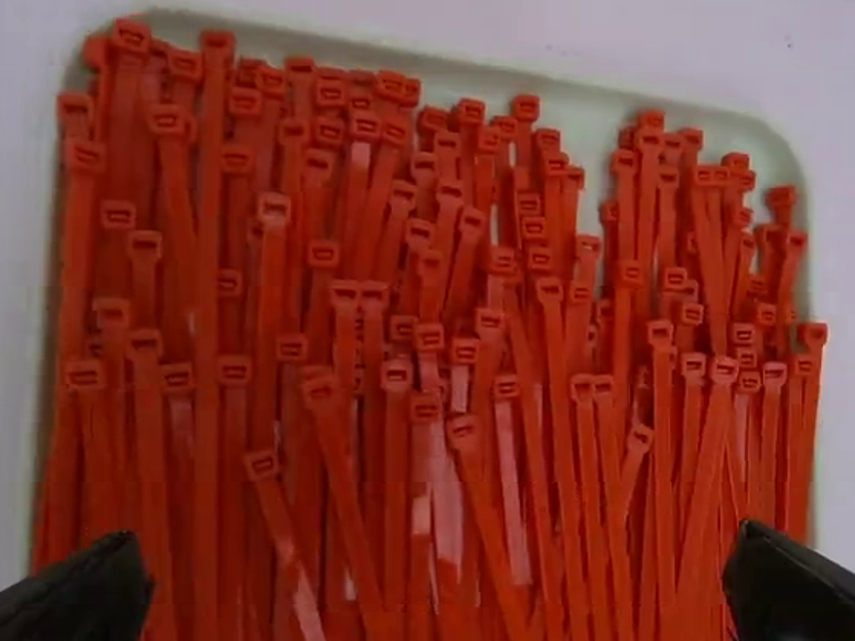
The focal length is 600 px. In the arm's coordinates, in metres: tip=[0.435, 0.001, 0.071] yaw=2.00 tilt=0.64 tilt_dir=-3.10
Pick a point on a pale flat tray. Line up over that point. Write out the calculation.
Pale flat tray: at (603, 113)
Where the gripper would land: (360, 495)
Error right in the image: about 0.090 m
Error up in the image: about 0.134 m
Image right, in the arm's axes = (cos(yaw), sin(yaw)) = (cos(2.00), sin(2.00)) = (-0.416, 0.909)
Image up, in the arm's axes = (-sin(yaw), cos(yaw)) = (-0.909, -0.416)
Move = error right * image right + error up * image up = 0.090 * (-0.416, 0.909) + 0.134 * (-0.909, -0.416) = (-0.159, 0.026) m
Goal = tip + move = (0.435, 0.001) + (-0.159, 0.026) = (0.276, 0.027) m
Distance to move = sqrt((-0.159)^2 + 0.026^2) = 0.161 m
Lined up before moving (within 0.02 m)? 0.161 >= 0.02, so no
